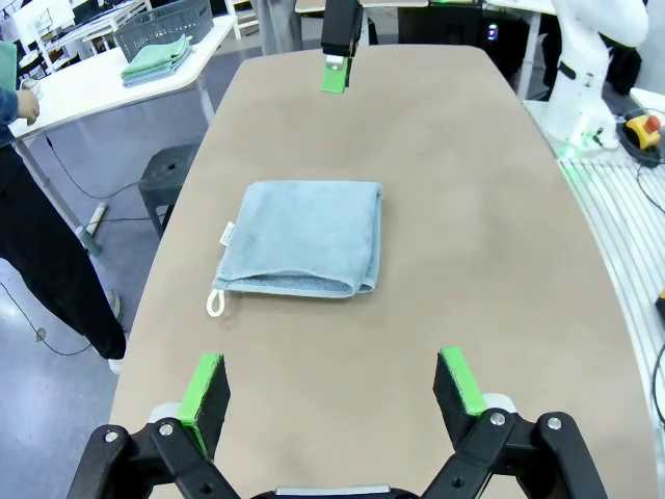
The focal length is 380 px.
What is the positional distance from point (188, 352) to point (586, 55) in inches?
34.97

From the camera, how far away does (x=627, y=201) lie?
63.4 cm

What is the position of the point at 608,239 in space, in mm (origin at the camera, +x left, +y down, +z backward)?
(-527, -32, -582)

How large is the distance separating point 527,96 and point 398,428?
226.7cm

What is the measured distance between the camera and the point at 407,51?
0.785 meters

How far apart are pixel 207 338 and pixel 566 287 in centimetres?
42.2

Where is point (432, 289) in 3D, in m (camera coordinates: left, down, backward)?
(-0.112, 0.037, -0.407)

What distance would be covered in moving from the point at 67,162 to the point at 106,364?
1.883m

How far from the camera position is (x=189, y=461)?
79 millimetres

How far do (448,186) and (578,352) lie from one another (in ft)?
0.917

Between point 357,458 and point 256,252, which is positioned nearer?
point 357,458

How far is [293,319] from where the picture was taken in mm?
403

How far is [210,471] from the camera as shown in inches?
3.01

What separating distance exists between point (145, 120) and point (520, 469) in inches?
120.18

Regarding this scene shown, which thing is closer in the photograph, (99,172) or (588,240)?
(588,240)

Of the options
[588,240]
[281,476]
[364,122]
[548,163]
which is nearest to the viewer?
[281,476]

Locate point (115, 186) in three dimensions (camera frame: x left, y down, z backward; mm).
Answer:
(1344, -435, -2059)

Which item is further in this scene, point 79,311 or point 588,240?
point 79,311

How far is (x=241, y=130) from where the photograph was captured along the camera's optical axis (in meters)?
0.641

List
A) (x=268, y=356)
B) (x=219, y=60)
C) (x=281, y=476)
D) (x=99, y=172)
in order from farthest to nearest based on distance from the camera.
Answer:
(x=219, y=60) > (x=99, y=172) > (x=268, y=356) > (x=281, y=476)

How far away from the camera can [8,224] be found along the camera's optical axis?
701 mm

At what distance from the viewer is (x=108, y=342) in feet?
3.796

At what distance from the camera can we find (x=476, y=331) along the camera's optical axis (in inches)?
14.64
